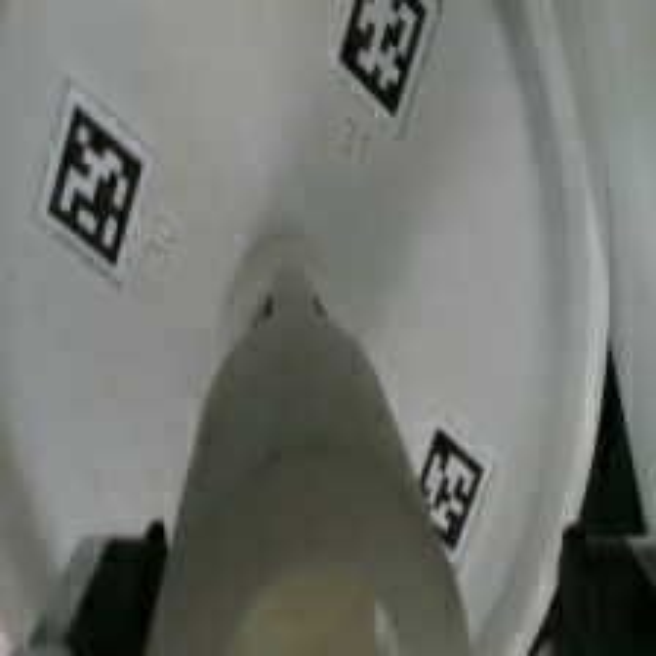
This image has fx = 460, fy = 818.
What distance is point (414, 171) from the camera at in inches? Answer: 5.7
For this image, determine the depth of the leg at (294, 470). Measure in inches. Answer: 2.3
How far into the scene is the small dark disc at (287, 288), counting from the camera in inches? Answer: small dark disc not found
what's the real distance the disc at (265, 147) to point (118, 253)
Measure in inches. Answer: 1.8
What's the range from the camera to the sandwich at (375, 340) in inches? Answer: not in frame
